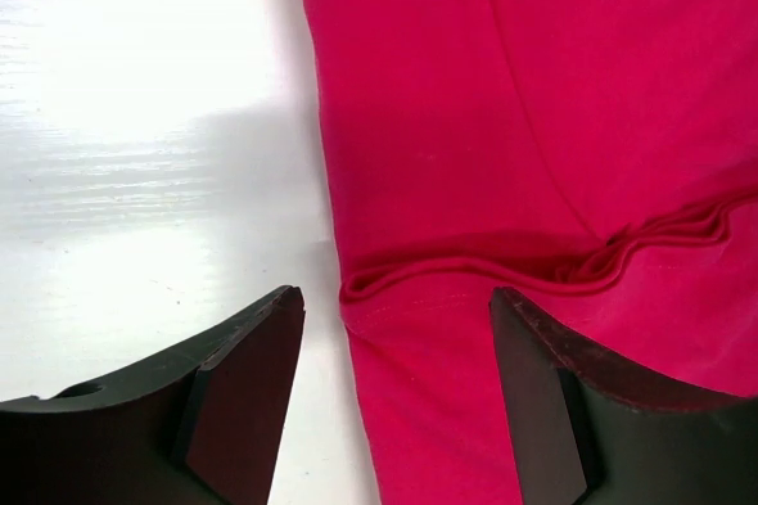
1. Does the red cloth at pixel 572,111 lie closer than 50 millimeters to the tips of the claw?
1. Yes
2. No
2
